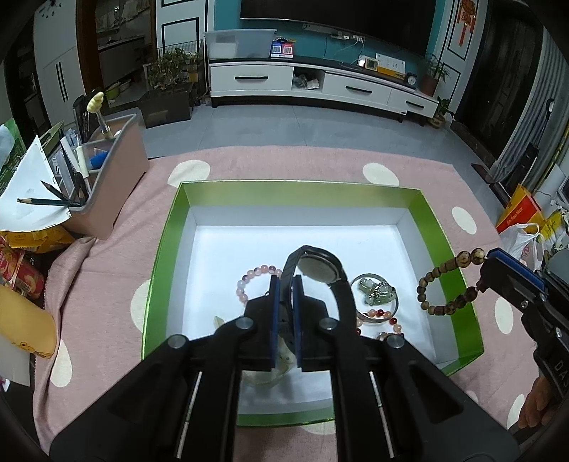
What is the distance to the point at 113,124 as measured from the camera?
0.805 ft

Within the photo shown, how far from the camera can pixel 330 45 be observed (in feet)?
4.453

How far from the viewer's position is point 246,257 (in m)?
0.237

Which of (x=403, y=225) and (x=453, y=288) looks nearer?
(x=453, y=288)

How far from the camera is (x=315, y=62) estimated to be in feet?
4.254

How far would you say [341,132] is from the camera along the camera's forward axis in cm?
138.0

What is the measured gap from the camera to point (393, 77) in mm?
1449

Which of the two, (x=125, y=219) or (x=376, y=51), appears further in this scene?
(x=376, y=51)

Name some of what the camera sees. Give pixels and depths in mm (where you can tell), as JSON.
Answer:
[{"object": "silver bangle", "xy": [377, 290]}, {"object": "black watch", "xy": [320, 268], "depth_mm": 140}, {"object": "green box", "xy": [171, 227], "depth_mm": 176}, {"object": "pink bead bracelet", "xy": [249, 281]}, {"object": "yellow case", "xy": [25, 327]}, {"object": "pink organizer bin", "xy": [117, 178], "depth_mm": 239}]

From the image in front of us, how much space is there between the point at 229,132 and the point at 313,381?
135.0 centimetres

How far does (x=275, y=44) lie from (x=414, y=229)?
1635 mm

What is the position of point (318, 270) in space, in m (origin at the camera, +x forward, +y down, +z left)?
(0.143, 0.030, -0.022)

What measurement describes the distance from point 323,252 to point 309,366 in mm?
76

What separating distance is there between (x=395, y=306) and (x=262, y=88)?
1632mm

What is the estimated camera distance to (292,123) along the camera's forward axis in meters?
1.370

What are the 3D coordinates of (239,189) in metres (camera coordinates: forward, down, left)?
(0.215, -0.035, 0.045)

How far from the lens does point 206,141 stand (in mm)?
1171

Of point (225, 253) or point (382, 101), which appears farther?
point (382, 101)
